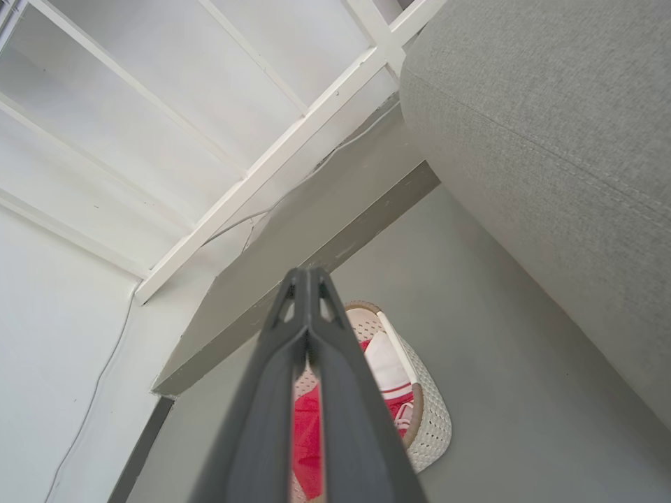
Compared with the grey sofa located at [581, 140], is the white railing located at [267, 175] farther from the camera? (yes/no)
Answer:
Yes.
Could you work out the distance between the grey sofa located at [581, 140] and the white railing located at [267, 175]?
Answer:
Just about 63.7 cm.
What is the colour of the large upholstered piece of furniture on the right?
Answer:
Grey
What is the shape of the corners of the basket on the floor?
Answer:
Rounded
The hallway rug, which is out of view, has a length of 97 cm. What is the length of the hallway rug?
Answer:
The hallway rug is 97 cm long.
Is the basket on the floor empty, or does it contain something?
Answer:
The basket contains some cloth items.
